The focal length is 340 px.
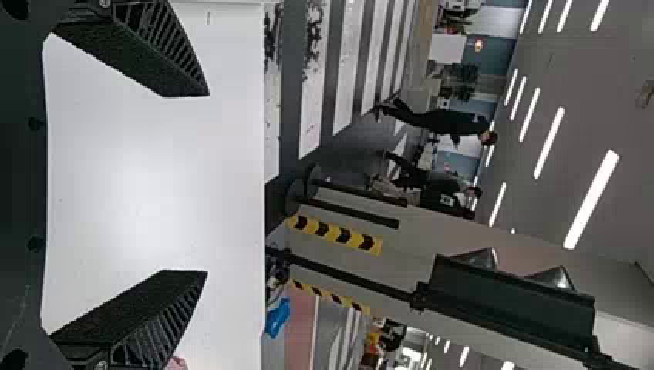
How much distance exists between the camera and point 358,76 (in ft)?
11.925

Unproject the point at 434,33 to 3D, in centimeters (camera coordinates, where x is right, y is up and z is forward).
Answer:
(248.3, 349.5, 772.2)

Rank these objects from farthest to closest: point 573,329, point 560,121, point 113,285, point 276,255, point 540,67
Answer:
point 540,67, point 560,121, point 276,255, point 573,329, point 113,285

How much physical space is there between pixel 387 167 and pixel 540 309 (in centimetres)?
559.2

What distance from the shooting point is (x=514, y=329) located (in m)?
1.541

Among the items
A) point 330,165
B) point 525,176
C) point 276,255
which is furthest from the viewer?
point 525,176

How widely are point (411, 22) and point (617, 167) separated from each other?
3737mm

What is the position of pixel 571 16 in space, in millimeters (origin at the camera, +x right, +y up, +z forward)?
(4598, 3156, 6237)

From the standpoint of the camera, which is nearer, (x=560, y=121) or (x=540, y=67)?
(x=560, y=121)

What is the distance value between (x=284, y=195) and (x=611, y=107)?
149.73 inches

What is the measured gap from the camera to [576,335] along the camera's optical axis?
1507 mm

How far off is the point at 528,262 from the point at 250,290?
246.4 centimetres

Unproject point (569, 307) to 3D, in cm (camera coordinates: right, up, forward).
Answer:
(111.0, -56.9, 151.5)

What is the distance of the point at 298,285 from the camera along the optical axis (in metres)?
3.009

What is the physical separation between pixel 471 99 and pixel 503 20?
3054mm

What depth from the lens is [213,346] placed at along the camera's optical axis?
0.679 meters

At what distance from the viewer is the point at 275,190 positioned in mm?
2455

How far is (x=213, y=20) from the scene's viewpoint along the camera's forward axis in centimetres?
46.6

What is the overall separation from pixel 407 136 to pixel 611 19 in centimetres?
488.6

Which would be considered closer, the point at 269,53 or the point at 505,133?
the point at 269,53

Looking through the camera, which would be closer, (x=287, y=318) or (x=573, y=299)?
(x=573, y=299)

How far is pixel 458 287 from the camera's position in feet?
5.485

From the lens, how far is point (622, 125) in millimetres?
3379
